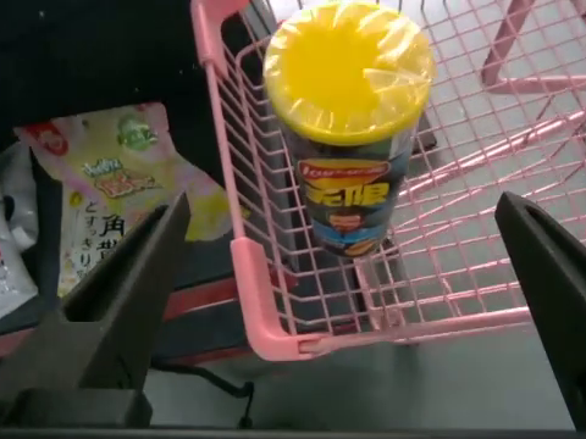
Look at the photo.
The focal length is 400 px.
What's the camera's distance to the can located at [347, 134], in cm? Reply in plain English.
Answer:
The distance between the lens and the can located at [347, 134] is 15.7 cm.
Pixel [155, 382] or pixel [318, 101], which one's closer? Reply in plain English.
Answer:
Comparing how far pixel [318, 101] and pixel [155, 382] are from the camera, the nearer is pixel [318, 101].
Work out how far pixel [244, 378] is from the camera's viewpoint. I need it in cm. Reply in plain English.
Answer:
The scene depth at pixel [244, 378] is 101.1 cm.
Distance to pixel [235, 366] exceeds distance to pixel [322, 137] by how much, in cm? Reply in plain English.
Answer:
The extra depth of pixel [235, 366] over pixel [322, 137] is 86.6 cm.
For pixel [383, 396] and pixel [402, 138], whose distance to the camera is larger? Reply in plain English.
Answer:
Depth comparison of pixel [383, 396] and pixel [402, 138]: the farther is pixel [383, 396].
